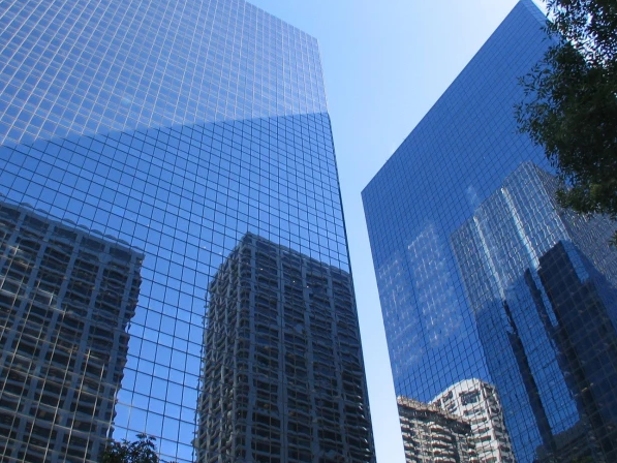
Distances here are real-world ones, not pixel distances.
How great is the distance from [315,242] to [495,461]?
33.4 m

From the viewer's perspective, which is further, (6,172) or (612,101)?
(6,172)

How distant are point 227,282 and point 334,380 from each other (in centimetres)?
1193

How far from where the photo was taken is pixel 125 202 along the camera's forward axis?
2007 inches

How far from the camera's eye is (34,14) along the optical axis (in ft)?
207

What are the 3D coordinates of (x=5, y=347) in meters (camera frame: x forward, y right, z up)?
(36.78, -17.99, -6.90)

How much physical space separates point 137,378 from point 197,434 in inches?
211

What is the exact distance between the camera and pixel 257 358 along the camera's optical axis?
49.0 metres

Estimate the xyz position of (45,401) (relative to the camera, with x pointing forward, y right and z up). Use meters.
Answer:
(36.41, -15.42, -9.98)

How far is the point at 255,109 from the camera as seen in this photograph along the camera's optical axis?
246ft

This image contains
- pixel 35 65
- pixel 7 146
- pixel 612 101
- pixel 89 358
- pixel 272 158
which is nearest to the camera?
pixel 612 101

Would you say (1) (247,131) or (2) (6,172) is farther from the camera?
(1) (247,131)

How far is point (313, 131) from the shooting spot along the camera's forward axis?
79.1 metres

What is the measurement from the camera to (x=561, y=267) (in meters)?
69.4

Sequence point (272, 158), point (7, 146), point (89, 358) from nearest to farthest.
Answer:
point (89, 358) < point (7, 146) < point (272, 158)

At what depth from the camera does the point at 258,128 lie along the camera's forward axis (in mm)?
72068

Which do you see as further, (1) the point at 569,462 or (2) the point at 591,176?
(1) the point at 569,462

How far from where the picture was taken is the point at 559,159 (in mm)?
18749

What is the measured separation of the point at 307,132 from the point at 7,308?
46.8 metres

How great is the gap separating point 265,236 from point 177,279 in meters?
12.5

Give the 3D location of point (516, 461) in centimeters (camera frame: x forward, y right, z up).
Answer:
(6822, 2231, -2473)

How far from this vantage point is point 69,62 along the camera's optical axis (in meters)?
61.1

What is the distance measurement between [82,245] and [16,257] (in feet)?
16.7
